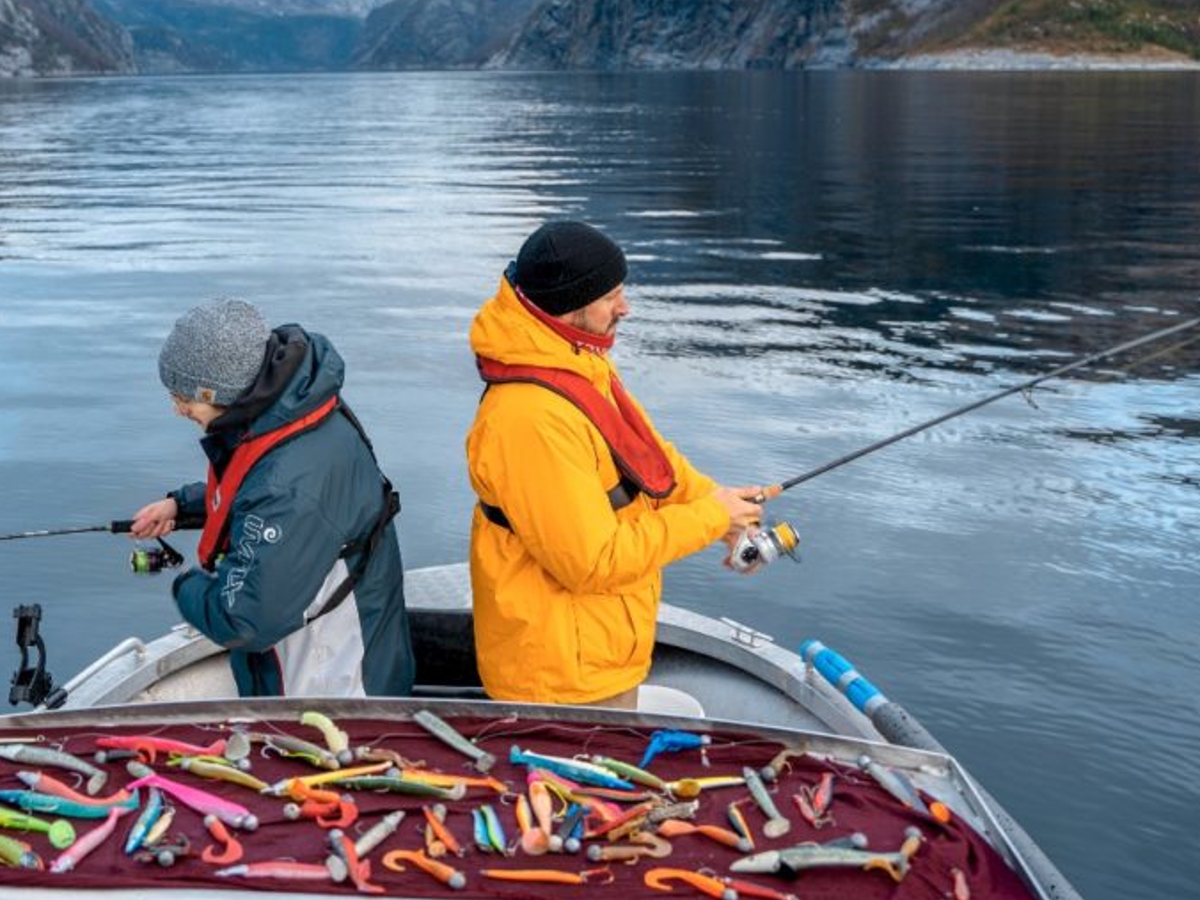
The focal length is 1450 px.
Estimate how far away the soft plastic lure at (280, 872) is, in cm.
456.2
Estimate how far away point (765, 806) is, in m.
4.97
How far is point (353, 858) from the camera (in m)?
4.61
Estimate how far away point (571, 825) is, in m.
4.87
